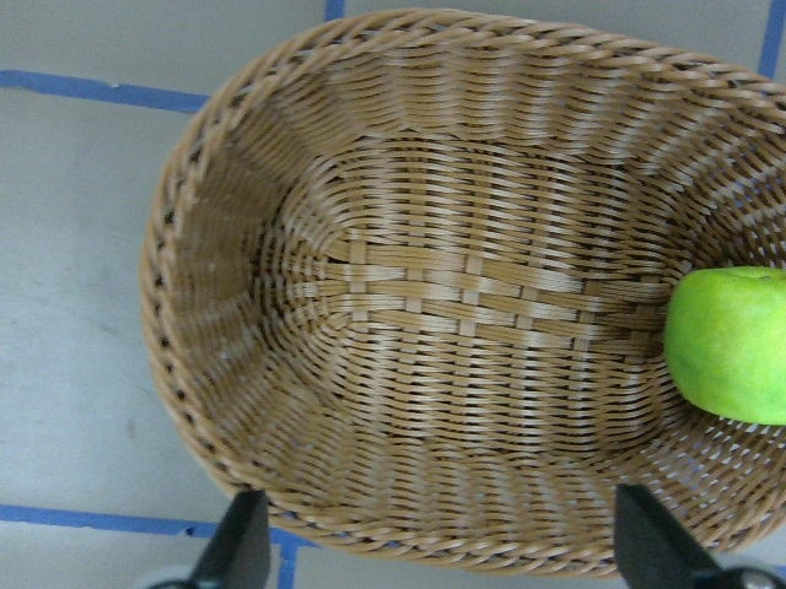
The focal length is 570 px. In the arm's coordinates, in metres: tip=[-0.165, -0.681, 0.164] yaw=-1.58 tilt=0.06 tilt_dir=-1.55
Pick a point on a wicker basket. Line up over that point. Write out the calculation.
Wicker basket: at (430, 221)
Going straight down, the gripper lands at: (401, 376)
Gap right in the picture ≈ 0.017 m
Gap up in the picture ≈ 0.084 m
Picture right, in the arm's axes = (cos(yaw), sin(yaw)) = (cos(-1.58), sin(-1.58)) = (-0.009, -1.000)
Picture up, in the arm's axes = (-sin(yaw), cos(yaw)) = (1.000, -0.009)
Move = gap right × picture right + gap up × picture up = 0.017 × (-0.009, -1.000) + 0.084 × (1.000, -0.009) = (0.084, -0.018) m
Goal = tip + move = (-0.165, -0.681) + (0.084, -0.018) = (-0.081, -0.699) m
Length of the move = √(0.084² + (-0.018)²) = 0.086 m
Lined up already (within 0.02 m)? 0.086 ≥ 0.02, so no
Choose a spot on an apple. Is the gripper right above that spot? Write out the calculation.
Apple: at (725, 338)
Going straight down, the gripper lands at: (401, 376)
Gap right in the picture ≈ 0.143 m
Gap up in the picture ≈ 0.027 m
Picture right, in the arm's axes = (cos(yaw), sin(yaw)) = (cos(-1.58), sin(-1.58)) = (-0.009, -1.000)
Picture up, in the arm's axes = (-sin(yaw), cos(yaw)) = (1.000, -0.009)
Move = gap right × picture right + gap up × picture up = 0.143 × (-0.009, -1.000) + 0.027 × (1.000, -0.009) = (0.026, -0.143) m
Goal = tip + move = (-0.165, -0.681) + (0.026, -0.143) = (-0.139, -0.824) m
Length of the move = √(0.026² + (-0.143)²) = 0.145 m
Lined up (within 0.02 m)? 0.145 ≥ 0.02, so no
